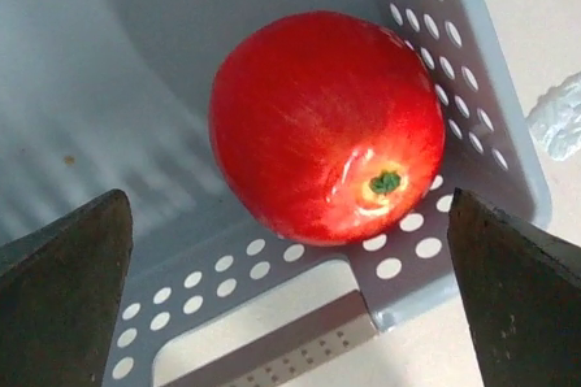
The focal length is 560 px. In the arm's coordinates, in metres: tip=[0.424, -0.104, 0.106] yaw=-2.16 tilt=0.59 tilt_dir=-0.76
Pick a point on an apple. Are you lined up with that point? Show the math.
Apple: pixel (328, 129)
Going straight down, the gripper lands at: (282, 171)
Error right in the picture ≈ 0.013 m
Error up in the picture ≈ 0.012 m
Picture right, in the arm's axes = (cos(yaw), sin(yaw)) = (cos(-2.16), sin(-2.16)) = (-0.556, -0.831)
Picture up, in the arm's axes = (-sin(yaw), cos(yaw)) = (0.831, -0.556)
Move = error right × picture right + error up × picture up = 0.013 × (-0.556, -0.831) + 0.012 × (0.831, -0.556) = (0.003, -0.017) m
Target = tip + move = (0.424, -0.104) + (0.003, -0.017) = (0.427, -0.121) m
Length of the move = √(0.003² + (-0.017)²) = 0.017 m
Lined up (within 0.02 m)? 0.017 < 0.02, so yes
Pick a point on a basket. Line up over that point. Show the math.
Basket: pixel (464, 31)
Going straight down, the gripper lands at: (282, 171)
Error right in the picture ≈ 0.050 m
Error up in the picture ≈ 0.042 m
Picture right, in the arm's axes = (cos(yaw), sin(yaw)) = (cos(-2.16), sin(-2.16)) = (-0.556, -0.831)
Picture up, in the arm's axes = (-sin(yaw), cos(yaw)) = (0.831, -0.556)
Move = error right × picture right + error up × picture up = 0.050 × (-0.556, -0.831) + 0.042 × (0.831, -0.556) = (0.007, -0.065) m
Target = tip + move = (0.424, -0.104) + (0.007, -0.065) = (0.431, -0.169) m
Length of the move = √(0.007² + (-0.065)²) = 0.065 m
Lined up before moving (within 0.02 m)? 0.065 ≥ 0.02, so no
